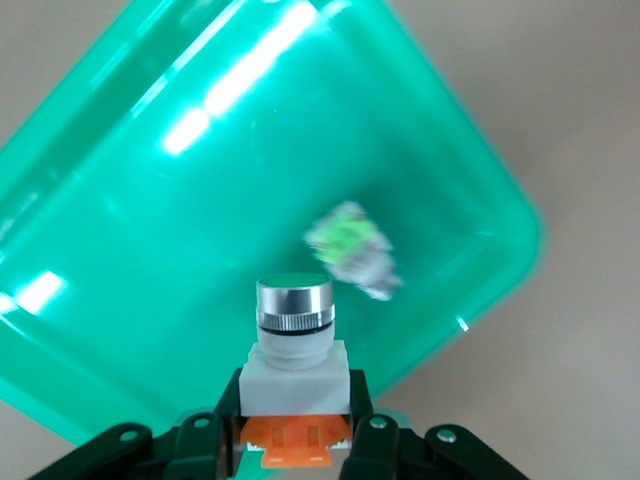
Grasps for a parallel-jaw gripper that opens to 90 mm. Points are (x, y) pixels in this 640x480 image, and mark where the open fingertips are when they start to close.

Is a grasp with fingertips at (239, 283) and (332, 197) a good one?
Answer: No

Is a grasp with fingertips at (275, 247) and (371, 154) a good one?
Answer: No

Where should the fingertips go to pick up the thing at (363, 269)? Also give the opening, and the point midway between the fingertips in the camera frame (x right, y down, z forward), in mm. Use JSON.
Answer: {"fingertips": [[324, 277], [392, 222]], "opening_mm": 58, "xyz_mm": [23, 4, 254]}

